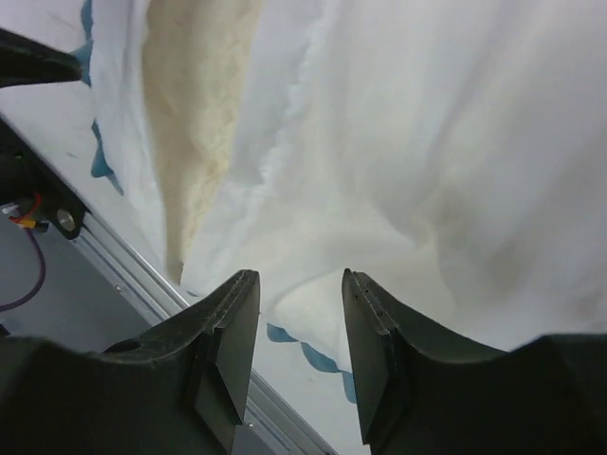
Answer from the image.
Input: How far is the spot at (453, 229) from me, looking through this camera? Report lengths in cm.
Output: 24.2 centimetres
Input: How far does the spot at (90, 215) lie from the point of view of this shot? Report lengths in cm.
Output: 44.2 centimetres
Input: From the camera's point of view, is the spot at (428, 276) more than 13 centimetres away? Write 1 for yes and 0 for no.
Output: 1
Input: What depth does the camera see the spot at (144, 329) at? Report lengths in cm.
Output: 48.5 centimetres
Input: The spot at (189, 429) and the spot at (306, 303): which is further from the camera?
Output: the spot at (306, 303)
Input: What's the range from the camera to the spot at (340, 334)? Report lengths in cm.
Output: 23.9 centimetres
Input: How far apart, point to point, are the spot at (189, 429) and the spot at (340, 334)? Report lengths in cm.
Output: 18.1 centimetres
